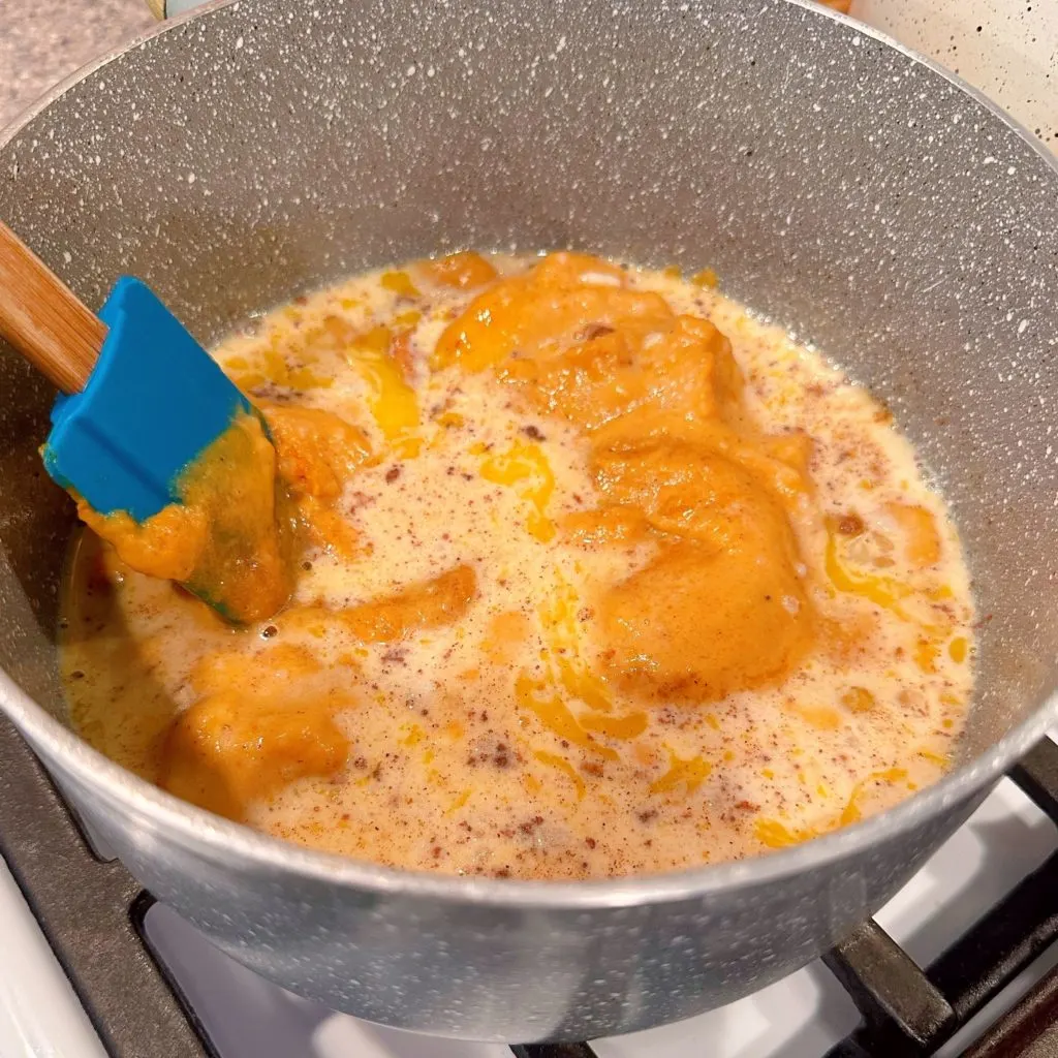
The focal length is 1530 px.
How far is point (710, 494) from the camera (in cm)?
40.0
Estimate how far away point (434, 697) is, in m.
0.377
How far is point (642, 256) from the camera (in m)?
0.477
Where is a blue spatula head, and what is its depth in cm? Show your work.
Position in the image: (138, 409)
Edges: (102, 514), (173, 316)
Apparent size = sqrt((173 - 102)**2 + (514 - 316)**2) = 210 px
True size ~ 4.8 cm
Depth = focal length * true size / apparent size = 1530 * 4.8 / 210 = 35.0 cm
